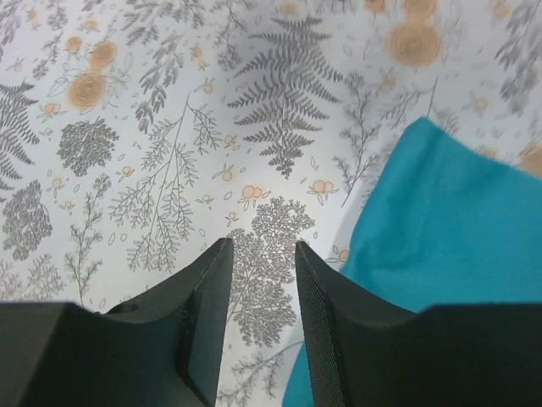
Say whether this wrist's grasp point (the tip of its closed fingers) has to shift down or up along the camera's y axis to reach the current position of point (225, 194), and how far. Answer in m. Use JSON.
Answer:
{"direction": "up", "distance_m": 0.028}

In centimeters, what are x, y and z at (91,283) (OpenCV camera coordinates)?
(-15.2, 6.8, 29.0)

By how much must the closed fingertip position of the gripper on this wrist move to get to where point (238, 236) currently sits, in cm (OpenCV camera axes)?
(-2.0, 0.8, 13.0)

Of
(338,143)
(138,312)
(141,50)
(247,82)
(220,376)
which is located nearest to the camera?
(138,312)

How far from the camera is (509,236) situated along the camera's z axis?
0.228m

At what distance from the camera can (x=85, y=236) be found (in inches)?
11.78

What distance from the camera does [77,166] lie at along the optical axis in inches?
12.39

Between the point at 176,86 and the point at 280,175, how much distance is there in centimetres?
13.5

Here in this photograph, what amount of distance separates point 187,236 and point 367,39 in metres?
0.238

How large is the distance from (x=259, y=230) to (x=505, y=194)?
0.183 metres

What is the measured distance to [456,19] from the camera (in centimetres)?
29.0

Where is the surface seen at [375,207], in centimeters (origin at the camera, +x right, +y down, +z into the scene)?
(8.0, 0.1, 23.7)

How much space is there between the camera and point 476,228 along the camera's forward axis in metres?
0.232

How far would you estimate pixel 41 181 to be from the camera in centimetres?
31.7

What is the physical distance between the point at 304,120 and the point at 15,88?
304 mm

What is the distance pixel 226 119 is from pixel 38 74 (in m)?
0.214

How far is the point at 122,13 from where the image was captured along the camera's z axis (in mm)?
343

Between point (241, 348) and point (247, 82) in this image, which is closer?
point (241, 348)

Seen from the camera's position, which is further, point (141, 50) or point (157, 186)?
point (141, 50)

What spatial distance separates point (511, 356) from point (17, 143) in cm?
41.1

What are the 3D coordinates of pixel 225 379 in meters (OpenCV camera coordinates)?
(-0.030, 0.135, 0.259)

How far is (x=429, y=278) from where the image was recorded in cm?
22.7

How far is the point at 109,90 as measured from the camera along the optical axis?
12.85 inches

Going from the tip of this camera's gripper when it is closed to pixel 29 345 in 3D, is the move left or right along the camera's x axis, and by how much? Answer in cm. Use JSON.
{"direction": "left", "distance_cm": 2.1}

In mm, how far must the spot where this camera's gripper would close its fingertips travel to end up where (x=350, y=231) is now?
138

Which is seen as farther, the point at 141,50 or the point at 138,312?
the point at 141,50

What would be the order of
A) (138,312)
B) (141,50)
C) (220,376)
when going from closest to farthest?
(138,312), (220,376), (141,50)
